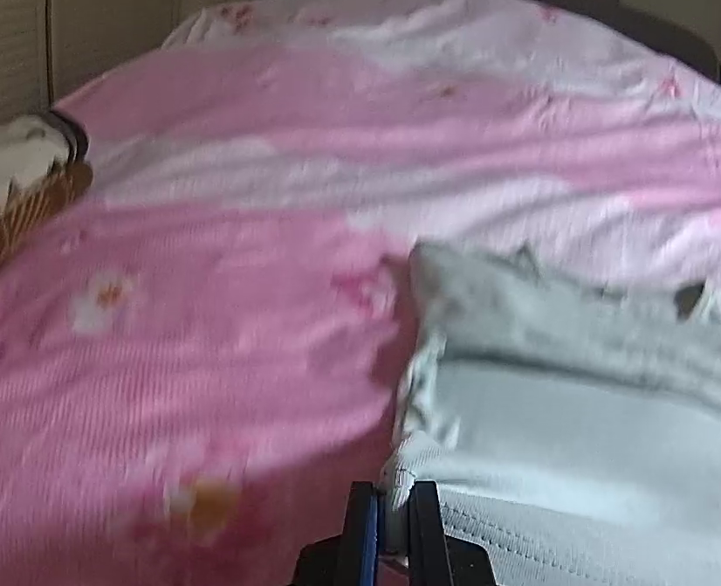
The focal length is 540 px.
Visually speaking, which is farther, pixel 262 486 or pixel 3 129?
pixel 3 129

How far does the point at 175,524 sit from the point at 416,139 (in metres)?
0.48

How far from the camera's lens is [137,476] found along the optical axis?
0.21m

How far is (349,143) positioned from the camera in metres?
0.55

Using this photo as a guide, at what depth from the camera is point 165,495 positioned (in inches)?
8.24

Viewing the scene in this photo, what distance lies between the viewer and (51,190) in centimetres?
44.9

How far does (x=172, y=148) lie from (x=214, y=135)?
47 millimetres

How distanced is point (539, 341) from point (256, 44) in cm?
66.1

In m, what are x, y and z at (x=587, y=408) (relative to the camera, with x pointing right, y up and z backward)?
(0.129, -0.063, -0.279)

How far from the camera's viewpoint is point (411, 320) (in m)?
0.35

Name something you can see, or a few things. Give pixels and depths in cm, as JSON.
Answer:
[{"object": "pink flowered bed cover", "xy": [93, 398], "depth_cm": 24.8}, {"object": "pale green shirt", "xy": [641, 465], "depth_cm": 24.3}]

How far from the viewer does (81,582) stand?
17.2 centimetres

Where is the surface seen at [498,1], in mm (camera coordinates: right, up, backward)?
(235, 528, -836)

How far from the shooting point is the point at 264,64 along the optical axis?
69.6cm

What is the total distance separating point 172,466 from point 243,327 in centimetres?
11.3

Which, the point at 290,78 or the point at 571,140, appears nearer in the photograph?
the point at 571,140

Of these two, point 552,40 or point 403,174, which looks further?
point 552,40

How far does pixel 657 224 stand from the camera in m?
0.46
